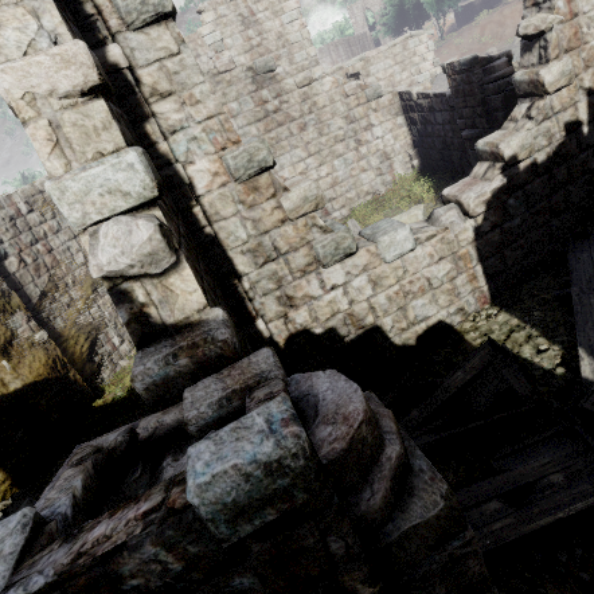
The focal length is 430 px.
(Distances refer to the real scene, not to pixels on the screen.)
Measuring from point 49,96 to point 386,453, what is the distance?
12.1 feet

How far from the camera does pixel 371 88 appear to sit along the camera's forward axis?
50.4 feet

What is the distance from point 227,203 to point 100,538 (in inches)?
211

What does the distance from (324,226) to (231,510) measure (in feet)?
18.7

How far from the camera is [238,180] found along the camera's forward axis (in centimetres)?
636

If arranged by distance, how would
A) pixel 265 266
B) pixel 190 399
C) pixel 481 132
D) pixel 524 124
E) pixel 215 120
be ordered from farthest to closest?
pixel 481 132 > pixel 524 124 > pixel 265 266 > pixel 215 120 > pixel 190 399

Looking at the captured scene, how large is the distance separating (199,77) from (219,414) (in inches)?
198

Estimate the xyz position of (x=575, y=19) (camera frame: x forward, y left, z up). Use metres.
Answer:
(6.95, -4.96, 4.93)

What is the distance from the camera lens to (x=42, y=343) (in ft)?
39.7

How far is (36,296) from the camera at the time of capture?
12.5m

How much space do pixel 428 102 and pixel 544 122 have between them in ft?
25.2

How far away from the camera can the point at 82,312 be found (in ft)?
45.3

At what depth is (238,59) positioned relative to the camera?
18333 mm

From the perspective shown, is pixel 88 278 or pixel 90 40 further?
pixel 88 278

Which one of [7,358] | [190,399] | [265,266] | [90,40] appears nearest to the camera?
[190,399]

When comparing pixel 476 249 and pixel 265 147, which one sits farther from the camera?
pixel 476 249

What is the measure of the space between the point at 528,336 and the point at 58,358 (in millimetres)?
11769

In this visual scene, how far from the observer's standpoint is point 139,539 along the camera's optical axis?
5.39 feet

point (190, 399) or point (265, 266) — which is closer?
point (190, 399)

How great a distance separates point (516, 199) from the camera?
7.81 meters

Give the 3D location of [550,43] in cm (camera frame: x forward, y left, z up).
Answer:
(699, -449, 449)

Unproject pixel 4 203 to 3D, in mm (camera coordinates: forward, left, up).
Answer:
(12094, 8186, 2681)

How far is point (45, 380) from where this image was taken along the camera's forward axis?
39.3 ft
